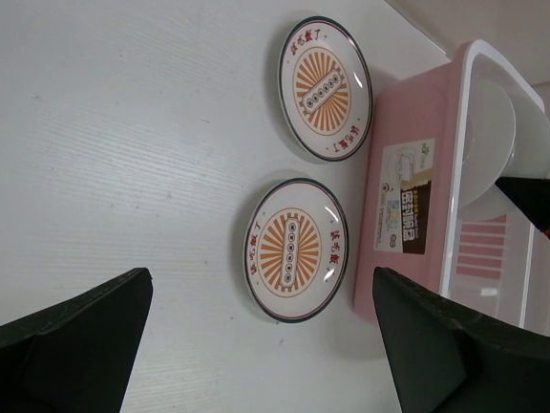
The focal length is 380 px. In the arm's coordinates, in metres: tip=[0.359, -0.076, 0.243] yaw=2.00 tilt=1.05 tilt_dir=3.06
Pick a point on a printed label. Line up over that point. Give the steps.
Printed label: at (406, 174)
Spot straight below the gripper: (100, 249)
Gap right in the image ≈ 0.365 m
Gap up in the image ≈ 0.085 m
Image right, in the arm's axes = (cos(yaw), sin(yaw)) = (cos(2.00), sin(2.00)) = (-0.416, 0.909)
Image up, in the arm's axes = (-sin(yaw), cos(yaw)) = (-0.909, -0.416)
Move = gap right · image right + gap up · image up = 0.365 · (-0.416, 0.909) + 0.085 · (-0.909, -0.416) = (-0.229, 0.296) m
Goal = tip + move = (0.359, -0.076) + (-0.229, 0.296) = (0.130, 0.220) m
Length of the move = √((-0.229)² + 0.296²) = 0.374 m
Lined up before the move (within 0.02 m)? 0.374 ≥ 0.02, so no
